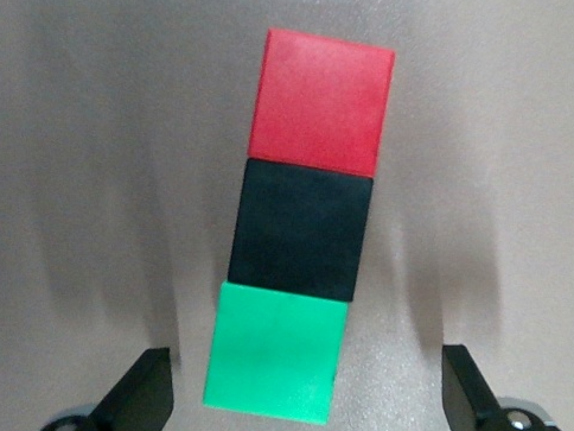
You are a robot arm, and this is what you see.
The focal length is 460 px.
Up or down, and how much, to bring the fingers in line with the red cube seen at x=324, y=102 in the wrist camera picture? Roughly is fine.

9 centimetres up

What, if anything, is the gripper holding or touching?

The gripper is open and isn't holding anything.

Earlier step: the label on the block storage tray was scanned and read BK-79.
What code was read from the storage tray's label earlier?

The code was BK-79.

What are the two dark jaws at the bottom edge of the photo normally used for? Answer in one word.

Grasping

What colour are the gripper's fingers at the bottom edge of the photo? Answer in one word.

Black

